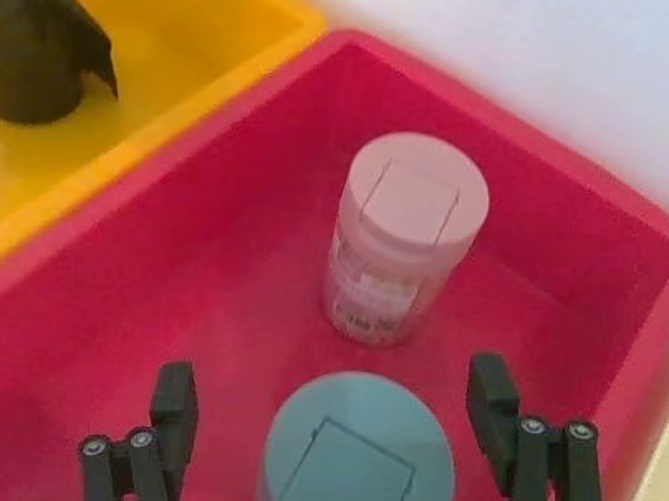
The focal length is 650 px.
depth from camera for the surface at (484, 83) around 12.1 in
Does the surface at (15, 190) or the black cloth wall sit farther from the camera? This photo doesn't show any black cloth wall.
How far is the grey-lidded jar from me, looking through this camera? around 6.6 in
